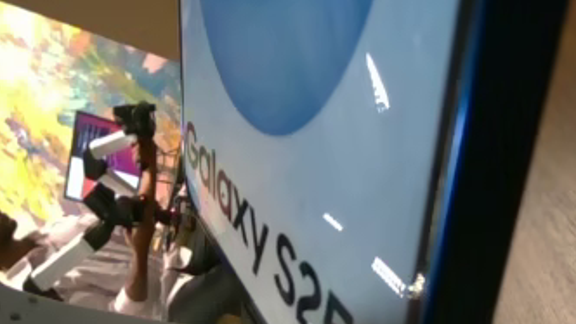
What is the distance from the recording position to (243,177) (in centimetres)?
7.6

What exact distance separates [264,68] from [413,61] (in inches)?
1.10

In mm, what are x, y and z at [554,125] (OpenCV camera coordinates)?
(195, -27, 423)

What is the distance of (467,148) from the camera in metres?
0.039

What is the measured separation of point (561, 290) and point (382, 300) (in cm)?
37.5

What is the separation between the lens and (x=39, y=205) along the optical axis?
8.786 feet

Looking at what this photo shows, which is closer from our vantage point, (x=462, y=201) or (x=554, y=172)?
(x=462, y=201)

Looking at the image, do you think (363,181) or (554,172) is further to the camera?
(554,172)

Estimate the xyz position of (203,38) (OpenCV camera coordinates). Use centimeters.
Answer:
(-1.3, -1.9, 8.7)

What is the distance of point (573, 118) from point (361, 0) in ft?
1.342

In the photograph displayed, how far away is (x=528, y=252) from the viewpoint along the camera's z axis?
412mm

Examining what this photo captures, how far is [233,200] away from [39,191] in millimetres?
2829

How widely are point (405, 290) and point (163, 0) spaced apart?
760 millimetres

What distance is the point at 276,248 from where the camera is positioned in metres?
0.068

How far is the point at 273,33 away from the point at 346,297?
0.030 m

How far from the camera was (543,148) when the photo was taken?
1.398 ft

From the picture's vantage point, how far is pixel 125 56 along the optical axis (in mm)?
2414

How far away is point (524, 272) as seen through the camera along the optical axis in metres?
0.410

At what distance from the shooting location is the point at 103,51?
2.384 metres

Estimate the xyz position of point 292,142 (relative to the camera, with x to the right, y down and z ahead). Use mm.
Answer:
(0, -2, 62)
